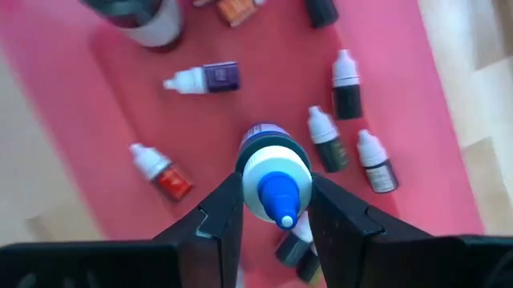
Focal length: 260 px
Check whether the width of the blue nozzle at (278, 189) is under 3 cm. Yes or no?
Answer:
Yes
